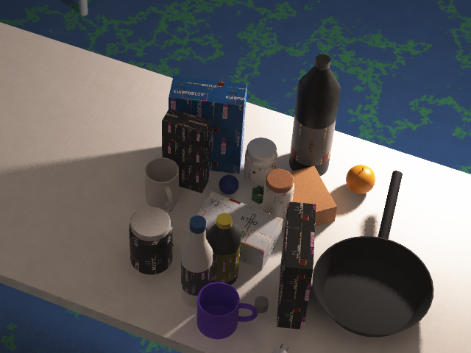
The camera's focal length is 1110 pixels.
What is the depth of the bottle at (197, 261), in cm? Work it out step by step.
Actual size ≈ 5.8 cm
Edge pixels: (181, 261), (212, 261)
Size in the image = 212 − 181 = 31 px
Distance = focal length × actual size / size in the image = 1110 × 5.8 / 31 = 207.7 cm
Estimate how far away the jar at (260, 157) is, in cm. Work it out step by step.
Actual size ≈ 10.7 cm
Edge pixels: (258, 186), (262, 137)
Size in the image = √((262 − 258)² + (186 − 137)²) = 49 px
Distance = focal length × actual size / size in the image = 1110 × 10.7 / 49 = 242.4 cm
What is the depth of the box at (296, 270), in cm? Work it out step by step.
Actual size ≈ 24.8 cm
Edge pixels: (291, 328), (302, 203)
Size in the image = √((302 − 291)² + (328 − 203)²) = 125 px
Distance = focal length × actual size / size in the image = 1110 × 24.8 / 125 = 220.2 cm
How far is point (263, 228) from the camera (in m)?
2.25
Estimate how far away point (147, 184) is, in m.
2.31
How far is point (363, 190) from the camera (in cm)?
237.3
